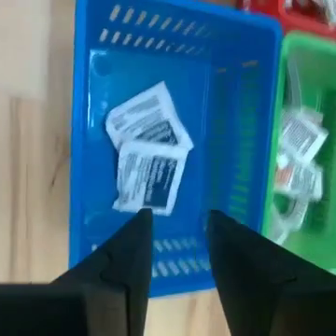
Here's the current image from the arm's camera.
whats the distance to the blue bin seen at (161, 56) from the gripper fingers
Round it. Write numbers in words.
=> thirteen centimetres
